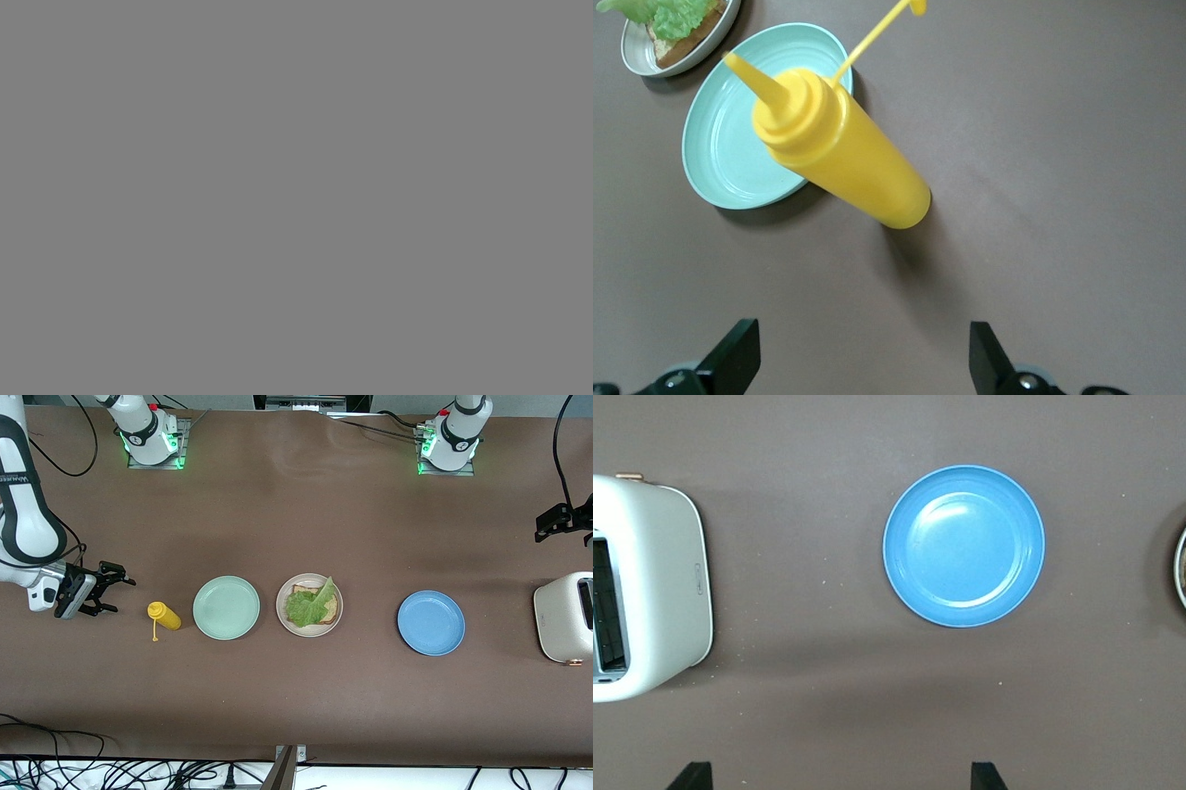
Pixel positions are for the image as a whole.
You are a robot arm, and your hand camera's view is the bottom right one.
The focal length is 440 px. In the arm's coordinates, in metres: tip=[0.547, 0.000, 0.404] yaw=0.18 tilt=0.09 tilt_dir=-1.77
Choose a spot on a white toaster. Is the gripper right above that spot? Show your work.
White toaster: at (642, 595)
Where the gripper would land: (873, 598)
Error right in the picture: about -0.217 m
Error up in the picture: about 0.032 m
Picture right, in the arm's axes = (cos(yaw), sin(yaw)) = (cos(0.18), sin(0.18)) = (0.984, 0.179)
Picture up, in the arm's axes = (-sin(yaw), cos(yaw)) = (-0.179, 0.984)
Move = error right * picture right + error up * picture up = -0.217 * (0.984, 0.179) + 0.032 * (-0.179, 0.984) = (-0.219, -0.007) m
Target = tip + move = (0.547, 0.000) + (-0.219, -0.007) = (0.328, -0.007) m
Length of the move = sqrt((-0.219)^2 + (-0.007)^2) = 0.219 m
Lined up (within 0.02 m)? 0.219 >= 0.02, so no
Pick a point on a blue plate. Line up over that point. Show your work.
Blue plate: at (964, 544)
Where the gripper would land: (873, 598)
Error right in the picture: about 0.117 m
Error up in the picture: about 0.068 m
Picture right, in the arm's axes = (cos(yaw), sin(yaw)) = (cos(0.18), sin(0.18)) = (0.984, 0.179)
Picture up, in the arm's axes = (-sin(yaw), cos(yaw)) = (-0.179, 0.984)
Move = error right * picture right + error up * picture up = 0.117 * (0.984, 0.179) + 0.068 * (-0.179, 0.984) = (0.103, 0.088) m
Target = tip + move = (0.547, 0.000) + (0.103, 0.088) = (0.650, 0.088) m
Length of the move = sqrt(0.103^2 + 0.088^2) = 0.135 m
Already lined up (within 0.02 m)? 0.135 >= 0.02, so no
